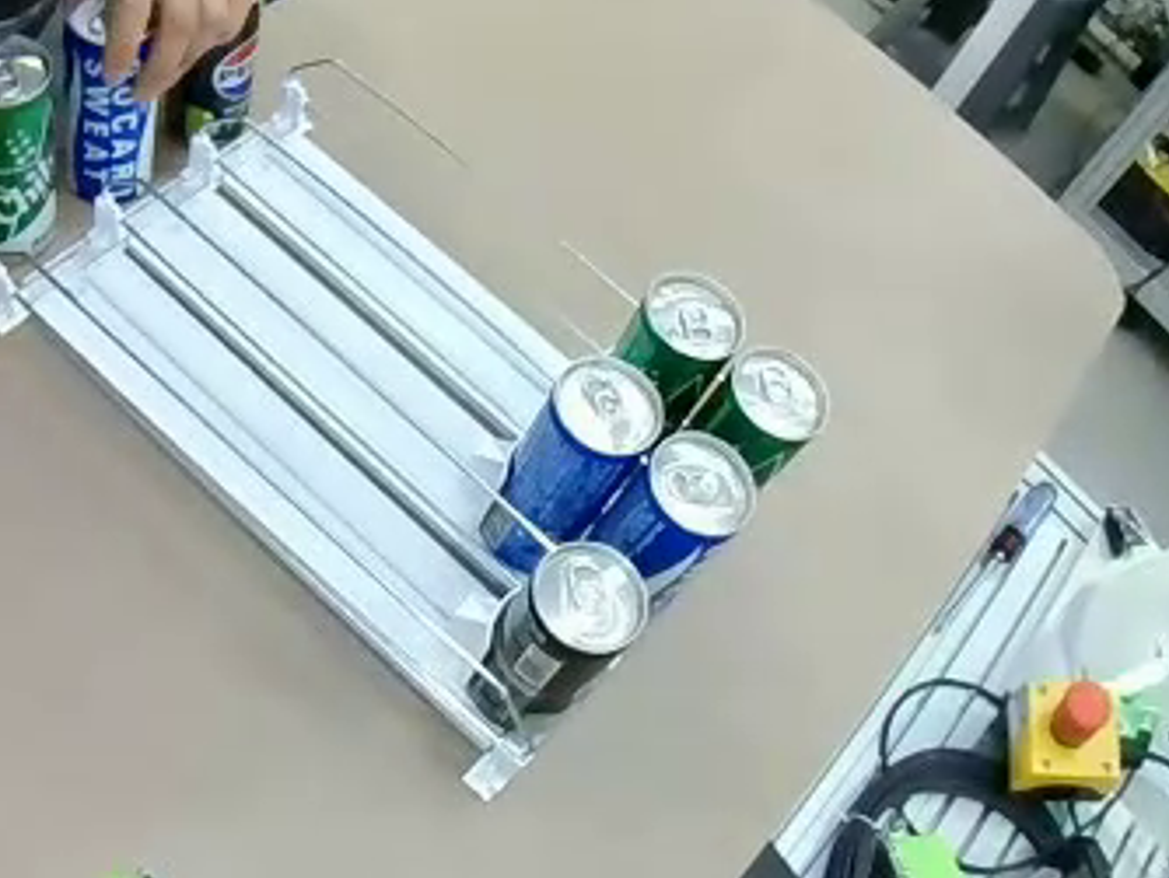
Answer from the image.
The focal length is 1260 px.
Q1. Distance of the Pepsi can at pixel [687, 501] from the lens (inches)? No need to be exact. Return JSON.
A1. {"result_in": 22}

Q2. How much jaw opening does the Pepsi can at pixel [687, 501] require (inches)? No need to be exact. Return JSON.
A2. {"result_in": 2}

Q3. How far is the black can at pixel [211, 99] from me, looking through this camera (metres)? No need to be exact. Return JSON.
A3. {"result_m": 0.70}

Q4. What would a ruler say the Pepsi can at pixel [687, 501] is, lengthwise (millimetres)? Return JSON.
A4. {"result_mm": 69}

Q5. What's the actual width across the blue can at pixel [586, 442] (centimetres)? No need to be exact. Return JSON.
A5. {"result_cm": 5}

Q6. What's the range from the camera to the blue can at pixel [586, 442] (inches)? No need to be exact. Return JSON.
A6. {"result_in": 22}

